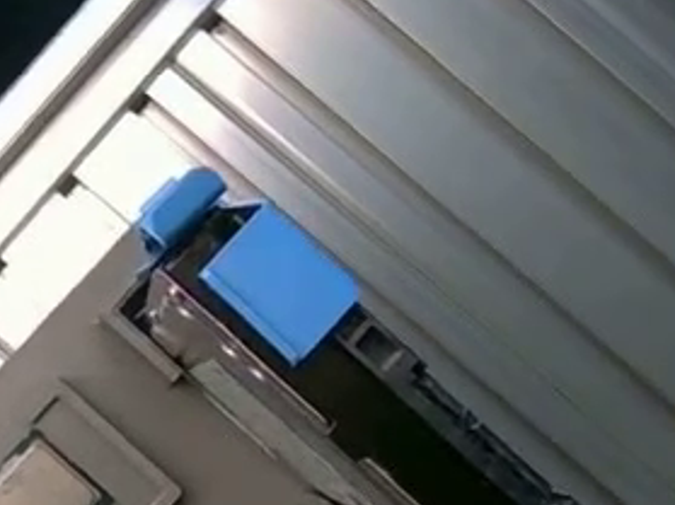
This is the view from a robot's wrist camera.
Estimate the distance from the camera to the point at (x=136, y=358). approx. 32.4 cm
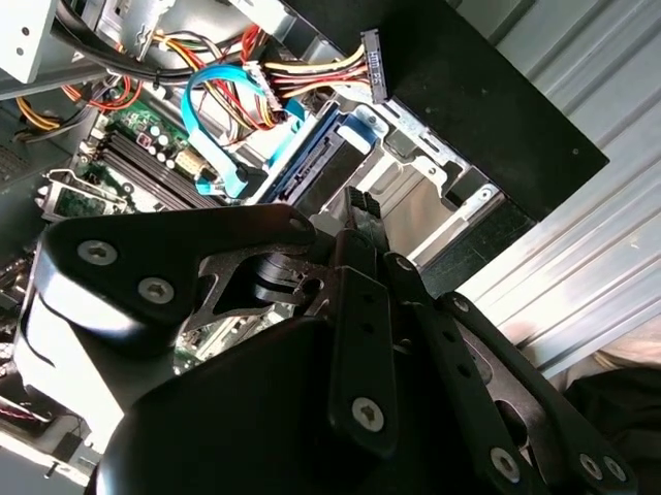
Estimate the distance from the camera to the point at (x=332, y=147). approx. 19.5 cm
